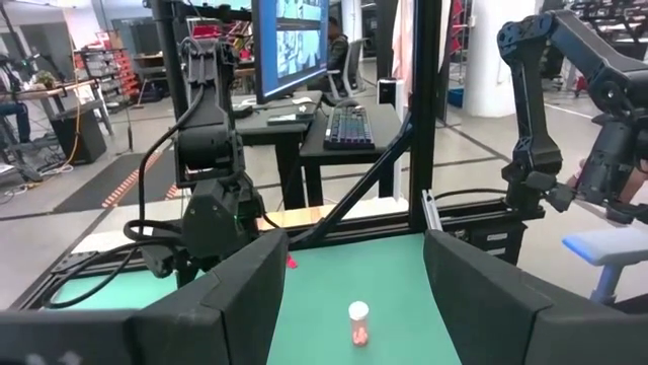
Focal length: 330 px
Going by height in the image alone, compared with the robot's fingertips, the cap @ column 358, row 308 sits lower.
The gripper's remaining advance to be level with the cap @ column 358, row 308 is 10.7 inches.
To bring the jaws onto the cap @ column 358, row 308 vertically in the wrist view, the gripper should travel 10.2 inches down.
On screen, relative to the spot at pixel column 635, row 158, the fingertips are lower.
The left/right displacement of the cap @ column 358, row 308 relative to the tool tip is 1.3 inches to the right.
